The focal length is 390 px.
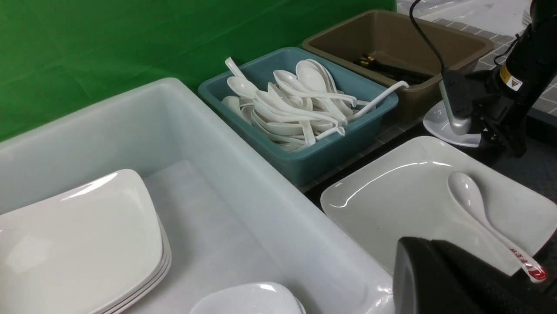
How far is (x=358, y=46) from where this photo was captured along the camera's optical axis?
90.2cm

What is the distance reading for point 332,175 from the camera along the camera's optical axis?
62.7 centimetres

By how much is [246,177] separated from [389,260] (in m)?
0.20

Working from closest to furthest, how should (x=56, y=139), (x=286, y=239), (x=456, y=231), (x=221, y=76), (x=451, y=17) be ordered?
(x=286, y=239), (x=456, y=231), (x=56, y=139), (x=221, y=76), (x=451, y=17)

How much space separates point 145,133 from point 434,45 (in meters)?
0.58

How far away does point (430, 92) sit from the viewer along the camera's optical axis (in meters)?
0.66

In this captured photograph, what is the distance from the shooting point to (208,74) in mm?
752

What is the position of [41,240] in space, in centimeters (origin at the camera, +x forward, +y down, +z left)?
(57.1, 11.3, 34.4)

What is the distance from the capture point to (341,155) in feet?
2.07

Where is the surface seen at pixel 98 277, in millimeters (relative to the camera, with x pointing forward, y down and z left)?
(510, 149, 235)

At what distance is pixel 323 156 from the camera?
1.952 ft

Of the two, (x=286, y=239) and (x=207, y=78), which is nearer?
(x=286, y=239)

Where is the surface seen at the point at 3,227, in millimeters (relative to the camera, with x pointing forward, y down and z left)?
(584, 98, 410)

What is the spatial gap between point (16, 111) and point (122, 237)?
259 millimetres

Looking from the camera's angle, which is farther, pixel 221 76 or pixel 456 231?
pixel 221 76

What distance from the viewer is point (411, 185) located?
1.910 ft

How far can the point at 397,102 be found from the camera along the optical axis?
0.61 metres

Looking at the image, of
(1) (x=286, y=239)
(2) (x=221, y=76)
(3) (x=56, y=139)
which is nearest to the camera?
(1) (x=286, y=239)

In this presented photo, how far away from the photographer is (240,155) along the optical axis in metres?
0.48

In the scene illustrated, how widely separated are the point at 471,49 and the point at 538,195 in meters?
0.33

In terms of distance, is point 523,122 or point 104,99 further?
point 104,99

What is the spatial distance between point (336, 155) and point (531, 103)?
26.6 cm

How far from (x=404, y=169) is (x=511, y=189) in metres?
0.14
